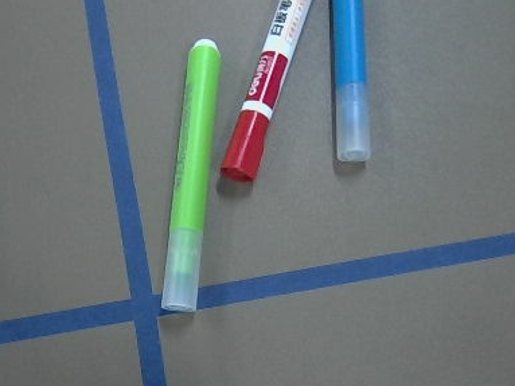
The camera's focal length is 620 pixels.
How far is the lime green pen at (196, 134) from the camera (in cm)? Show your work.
Actual size ≈ 13.3 cm
Endpoints: (178, 311), (206, 39)
Apparent size = √((206 - 178)² + (311 - 39)²) = 273 px
Distance from the camera = focal length × actual size / apparent size = 620 × 13.3 / 273 = 30.2 cm
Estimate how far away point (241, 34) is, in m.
0.32
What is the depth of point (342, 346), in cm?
27.6
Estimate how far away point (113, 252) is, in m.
0.29
